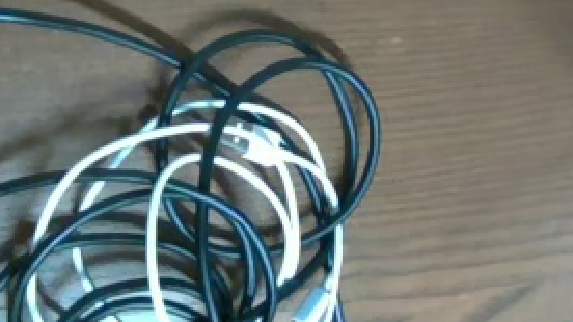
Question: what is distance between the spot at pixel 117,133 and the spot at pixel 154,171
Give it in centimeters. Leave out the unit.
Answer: 2.0

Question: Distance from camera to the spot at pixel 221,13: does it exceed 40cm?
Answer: no

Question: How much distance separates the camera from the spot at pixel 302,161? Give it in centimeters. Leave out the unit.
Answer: 27.7

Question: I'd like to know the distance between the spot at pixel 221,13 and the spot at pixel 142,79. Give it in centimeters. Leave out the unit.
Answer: 4.1

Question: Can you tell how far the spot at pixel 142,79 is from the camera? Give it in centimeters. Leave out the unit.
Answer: 25.8

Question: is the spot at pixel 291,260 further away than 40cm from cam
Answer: no

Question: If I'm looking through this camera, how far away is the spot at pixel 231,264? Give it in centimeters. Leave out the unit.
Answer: 27.6

